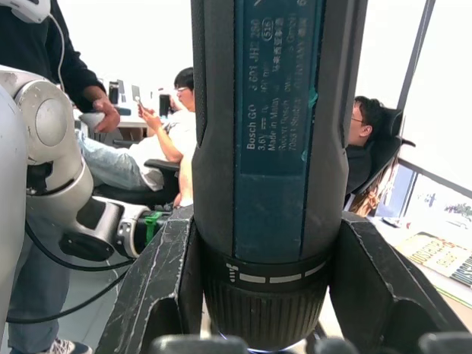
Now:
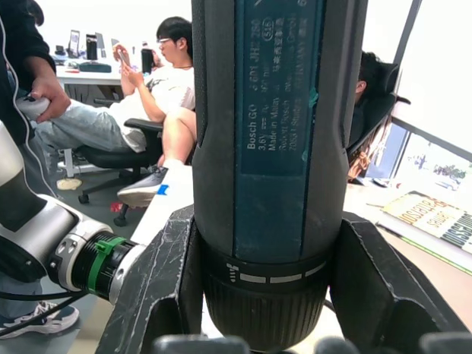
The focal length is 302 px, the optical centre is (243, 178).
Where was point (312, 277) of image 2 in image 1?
on the gripper
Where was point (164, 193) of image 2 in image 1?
hidden
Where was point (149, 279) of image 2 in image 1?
on the gripper
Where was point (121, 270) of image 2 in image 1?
hidden
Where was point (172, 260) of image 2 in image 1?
on the gripper
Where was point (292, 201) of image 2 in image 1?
on the gripper
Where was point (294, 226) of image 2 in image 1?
on the gripper
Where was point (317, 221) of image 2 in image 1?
on the gripper
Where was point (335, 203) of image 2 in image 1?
on the gripper
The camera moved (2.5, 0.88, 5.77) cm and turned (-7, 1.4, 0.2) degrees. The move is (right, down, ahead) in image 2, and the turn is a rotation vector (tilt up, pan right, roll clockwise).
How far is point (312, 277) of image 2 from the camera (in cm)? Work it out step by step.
In image 1: it moves with the camera, so can't triangulate
Depth by eye ≈ 7.5 cm
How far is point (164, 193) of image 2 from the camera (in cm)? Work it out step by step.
In image 1: hidden, so can't triangulate
Depth by eye ≈ 54.3 cm
